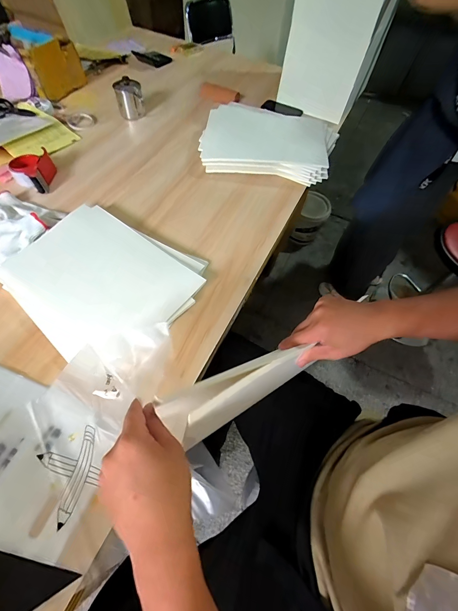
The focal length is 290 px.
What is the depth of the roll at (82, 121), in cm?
99.0
